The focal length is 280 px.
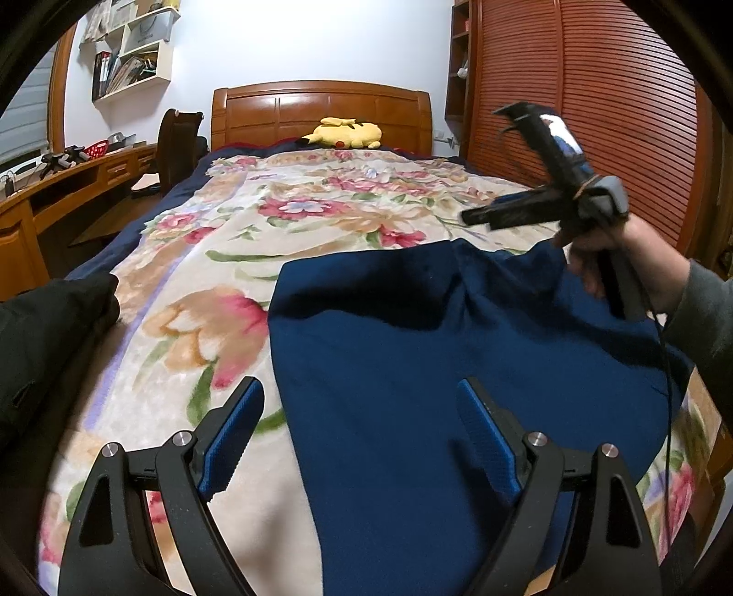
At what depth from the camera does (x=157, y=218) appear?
0.547 m

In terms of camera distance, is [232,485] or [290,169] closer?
[232,485]

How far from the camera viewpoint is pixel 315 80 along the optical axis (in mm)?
1284

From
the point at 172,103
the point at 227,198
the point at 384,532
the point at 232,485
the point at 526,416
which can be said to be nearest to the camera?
the point at 384,532

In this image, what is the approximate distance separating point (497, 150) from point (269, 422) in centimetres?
155.4

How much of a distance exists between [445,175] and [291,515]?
1.229 meters

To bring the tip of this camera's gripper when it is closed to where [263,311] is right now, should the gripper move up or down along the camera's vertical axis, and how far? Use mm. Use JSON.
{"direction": "up", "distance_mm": 31}

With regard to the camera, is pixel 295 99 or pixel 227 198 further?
pixel 295 99

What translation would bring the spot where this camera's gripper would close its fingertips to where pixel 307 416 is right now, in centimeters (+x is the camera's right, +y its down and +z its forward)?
(-3.2, 3.2, 3.2)

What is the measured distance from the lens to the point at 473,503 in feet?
0.368

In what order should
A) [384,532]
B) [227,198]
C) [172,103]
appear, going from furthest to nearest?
1. [172,103]
2. [227,198]
3. [384,532]

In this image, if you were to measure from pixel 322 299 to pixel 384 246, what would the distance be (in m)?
0.216

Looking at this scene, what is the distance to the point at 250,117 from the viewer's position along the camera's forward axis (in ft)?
4.237

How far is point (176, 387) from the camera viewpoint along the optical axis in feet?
0.612

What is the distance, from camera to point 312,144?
1300 millimetres

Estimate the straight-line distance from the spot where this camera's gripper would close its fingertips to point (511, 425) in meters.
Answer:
0.073

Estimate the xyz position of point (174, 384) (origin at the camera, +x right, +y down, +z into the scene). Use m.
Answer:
(-0.151, 0.063, 0.188)

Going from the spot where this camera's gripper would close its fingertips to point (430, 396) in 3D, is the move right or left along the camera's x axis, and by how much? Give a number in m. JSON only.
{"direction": "right", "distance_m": 0.048}

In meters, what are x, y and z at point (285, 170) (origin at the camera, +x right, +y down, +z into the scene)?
(-0.297, -0.547, 1.012)

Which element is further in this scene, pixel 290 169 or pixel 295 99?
pixel 295 99

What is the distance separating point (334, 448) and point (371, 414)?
0.106ft

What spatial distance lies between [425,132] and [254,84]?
113.7cm

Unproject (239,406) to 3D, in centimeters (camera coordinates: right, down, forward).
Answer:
(-4.2, 3.5, 8.8)

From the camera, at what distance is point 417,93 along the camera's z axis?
144.0cm

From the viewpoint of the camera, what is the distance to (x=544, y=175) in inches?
36.64

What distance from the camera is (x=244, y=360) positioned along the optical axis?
0.221 m
